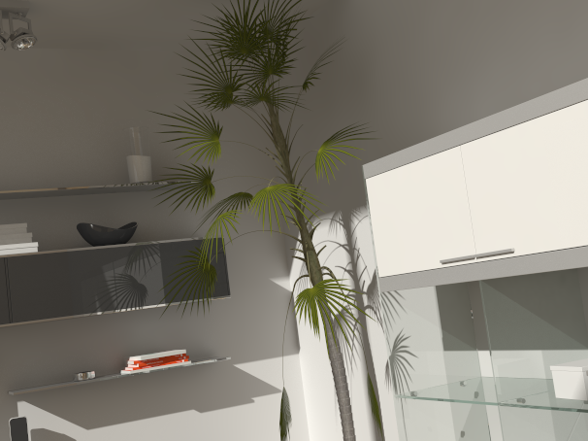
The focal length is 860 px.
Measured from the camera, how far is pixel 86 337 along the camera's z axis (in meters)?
4.29

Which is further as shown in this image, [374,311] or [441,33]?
[374,311]

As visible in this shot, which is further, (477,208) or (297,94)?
(297,94)

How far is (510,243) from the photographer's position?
246cm

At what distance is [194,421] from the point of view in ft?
14.6

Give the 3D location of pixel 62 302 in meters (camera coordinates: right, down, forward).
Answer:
(-1.03, 0.37, 3.96)

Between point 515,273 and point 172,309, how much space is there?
94.9 inches

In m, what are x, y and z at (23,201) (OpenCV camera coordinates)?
(-1.29, -0.09, 4.24)

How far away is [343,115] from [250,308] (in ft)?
4.00

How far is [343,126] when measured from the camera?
4.11 m

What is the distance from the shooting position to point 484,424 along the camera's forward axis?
325 centimetres

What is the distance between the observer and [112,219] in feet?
14.5

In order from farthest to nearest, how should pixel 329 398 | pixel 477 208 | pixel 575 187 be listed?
1. pixel 329 398
2. pixel 477 208
3. pixel 575 187

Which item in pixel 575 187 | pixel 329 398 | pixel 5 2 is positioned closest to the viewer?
pixel 575 187

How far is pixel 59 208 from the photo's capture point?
4.31 metres

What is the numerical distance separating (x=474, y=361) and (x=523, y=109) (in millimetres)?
1251

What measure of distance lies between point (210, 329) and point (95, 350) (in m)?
0.59

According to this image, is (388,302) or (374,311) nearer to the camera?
(388,302)

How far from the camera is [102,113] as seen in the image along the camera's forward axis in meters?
4.46

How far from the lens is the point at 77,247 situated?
14.2ft

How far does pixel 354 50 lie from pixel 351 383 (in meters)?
1.61

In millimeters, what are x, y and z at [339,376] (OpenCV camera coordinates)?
(199, 679, 3774)

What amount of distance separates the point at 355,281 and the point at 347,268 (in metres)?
0.09
